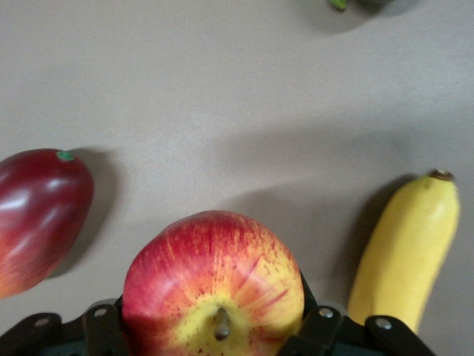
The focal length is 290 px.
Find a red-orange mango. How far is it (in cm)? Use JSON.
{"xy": [37, 215], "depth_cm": 16.7}
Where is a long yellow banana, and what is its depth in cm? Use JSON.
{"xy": [406, 256], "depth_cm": 17.0}
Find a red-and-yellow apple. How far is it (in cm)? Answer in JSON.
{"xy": [215, 285], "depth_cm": 10.0}
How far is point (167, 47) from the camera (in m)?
0.201
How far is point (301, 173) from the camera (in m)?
0.204
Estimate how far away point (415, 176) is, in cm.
20.1
